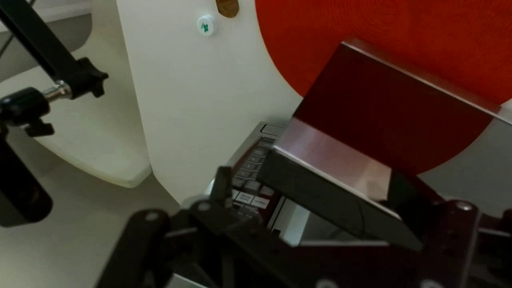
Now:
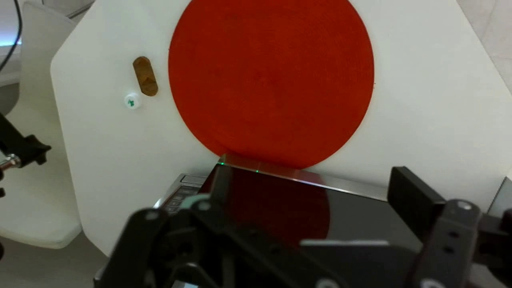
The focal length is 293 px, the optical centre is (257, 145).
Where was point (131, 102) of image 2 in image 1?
[205, 27]
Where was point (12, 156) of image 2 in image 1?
[61, 83]
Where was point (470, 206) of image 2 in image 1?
on the gripper
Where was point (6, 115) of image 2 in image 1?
[82, 46]
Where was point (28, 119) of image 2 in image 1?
[102, 51]
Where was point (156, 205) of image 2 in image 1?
[231, 160]
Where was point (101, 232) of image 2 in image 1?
[171, 177]
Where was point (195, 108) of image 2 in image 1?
[286, 35]
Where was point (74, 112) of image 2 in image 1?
[141, 39]
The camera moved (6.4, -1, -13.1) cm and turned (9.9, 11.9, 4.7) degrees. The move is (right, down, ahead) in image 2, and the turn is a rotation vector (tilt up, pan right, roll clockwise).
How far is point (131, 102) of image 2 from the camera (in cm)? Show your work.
In image 1: (205, 27)
Lens distortion: small
With the camera's turn undone = (205, 27) rotated by (-9.9, -11.9, -4.7) degrees = (136, 84)
Disparity in y = 84 - 102 = -18 px
Pixels from centre = 84 - 145 = -61 px
Depth = (focal length * move down - pixels from centre * move ahead) / disparity = (293 * (-1) - (-61) * (-13.1)) / (-18) = (-293 - 799.1) / (-18) = -1092.1 / (-18) = 60.7 cm
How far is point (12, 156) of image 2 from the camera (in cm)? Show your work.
In image 1: (61, 83)
Lens distortion: small
With the camera's turn undone = (61, 83) rotated by (-9.9, -11.9, -4.7) degrees = (-41, 150)
Disparity in x = -41 - 12 = -53 px
Pixels from centre = -41 - 257 = -298 px
Depth = (focal length * move right - pixels from centre * move ahead) / disparity = (293 * 6.4 - (-298) * (-13.1)) / (-53) = (1875.2 - 3903.8) / (-53) = -2028.6 / (-53) = 38.3 cm
